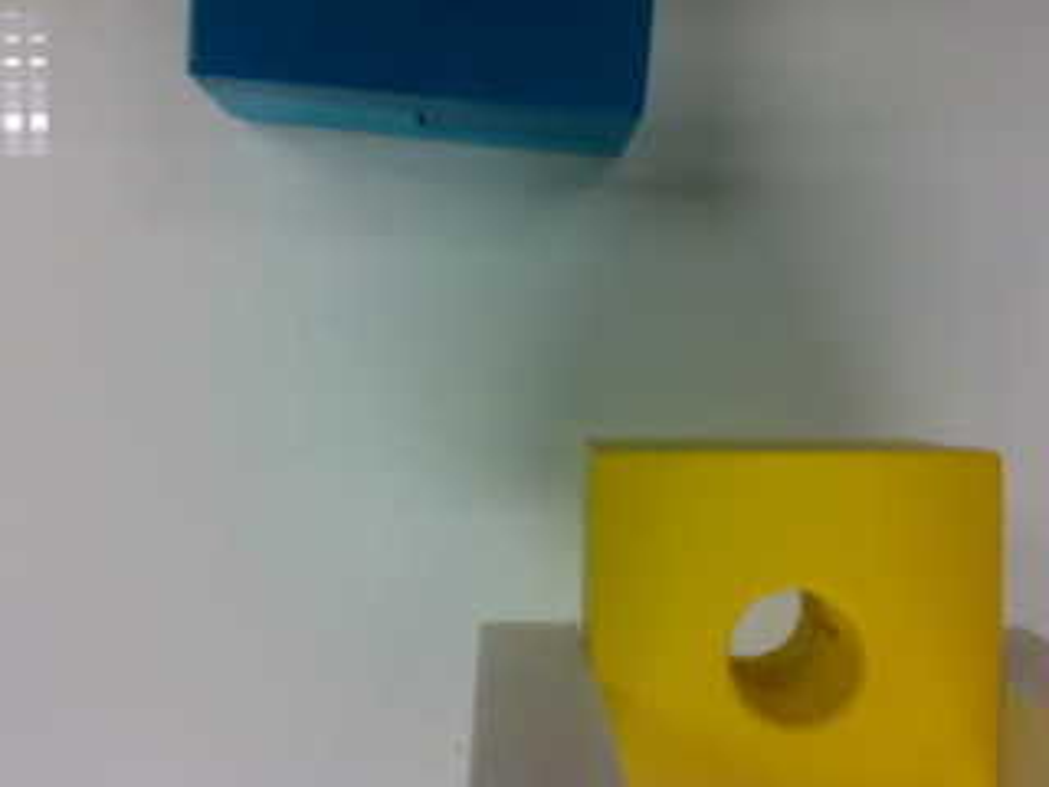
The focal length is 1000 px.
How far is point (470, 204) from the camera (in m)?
0.178
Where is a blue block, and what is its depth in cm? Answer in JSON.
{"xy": [421, 67], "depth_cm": 14.8}
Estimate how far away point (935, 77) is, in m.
0.181
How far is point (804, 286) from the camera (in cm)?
18.0
